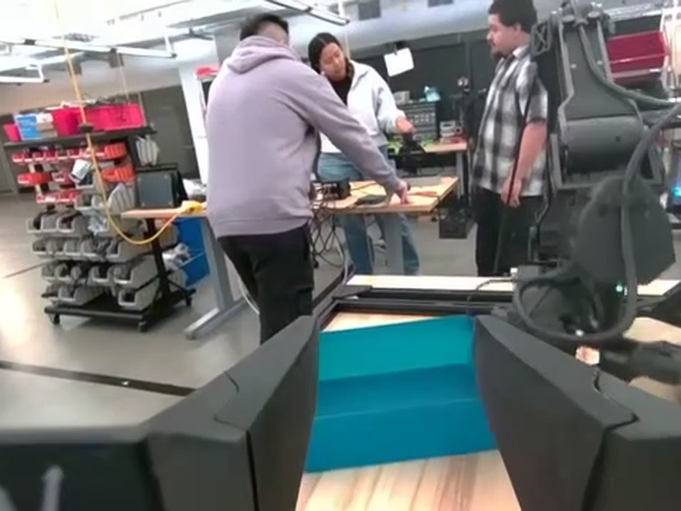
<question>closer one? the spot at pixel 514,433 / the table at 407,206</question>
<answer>spot at pixel 514,433</answer>
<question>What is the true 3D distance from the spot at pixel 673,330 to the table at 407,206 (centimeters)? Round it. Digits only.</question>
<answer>146</answer>
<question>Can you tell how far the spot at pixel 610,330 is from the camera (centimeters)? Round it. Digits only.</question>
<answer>34</answer>
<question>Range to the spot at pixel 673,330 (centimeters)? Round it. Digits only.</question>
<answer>59</answer>
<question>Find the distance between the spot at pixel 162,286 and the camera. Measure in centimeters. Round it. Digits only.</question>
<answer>350</answer>
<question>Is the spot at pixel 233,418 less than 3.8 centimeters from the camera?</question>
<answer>No</answer>
